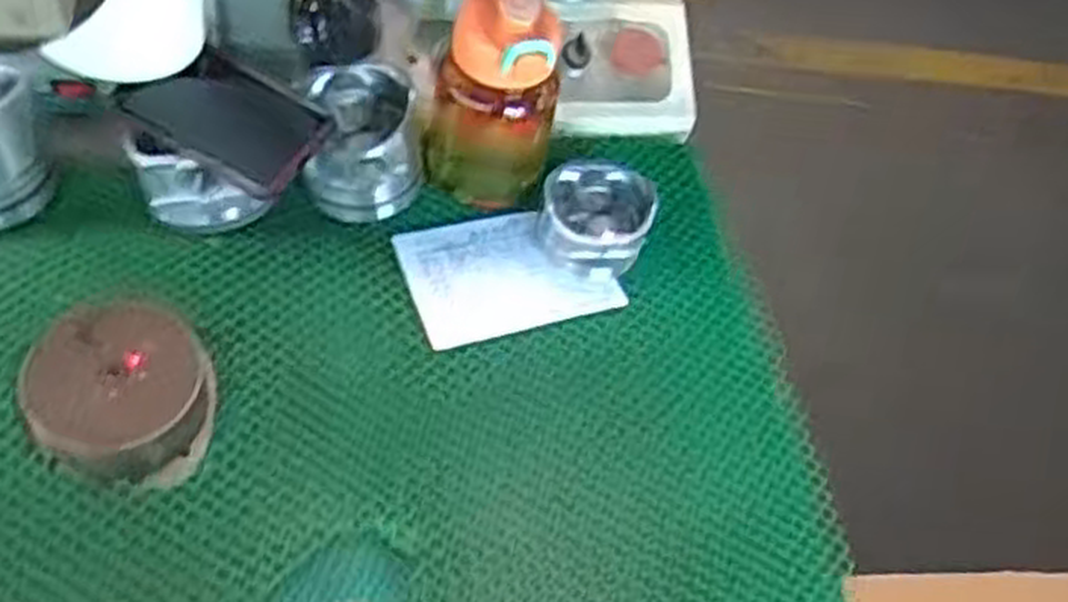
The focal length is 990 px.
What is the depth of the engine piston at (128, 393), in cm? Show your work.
Opposite edges: (15, 391), (217, 391)
Physical size ~ 12.3 cm
Apparent size = 217 - 15 = 202 px
Distance = focal length * physical size / apparent size = 990 * 12.3 / 202 = 60.3 cm
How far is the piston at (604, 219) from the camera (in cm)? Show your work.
Opposite edges: (537, 219), (655, 219)
Physical size ~ 8.7 cm
Apparent size = 655 - 537 = 118 px
Distance = focal length * physical size / apparent size = 990 * 8.7 / 118 = 73.0 cm
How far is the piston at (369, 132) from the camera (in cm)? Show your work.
Opposite edges: (363, 61), (363, 223)
Physical size ~ 12.0 cm
Apparent size = 223 - 61 = 162 px
Distance = focal length * physical size / apparent size = 990 * 12.0 / 162 = 73.3 cm
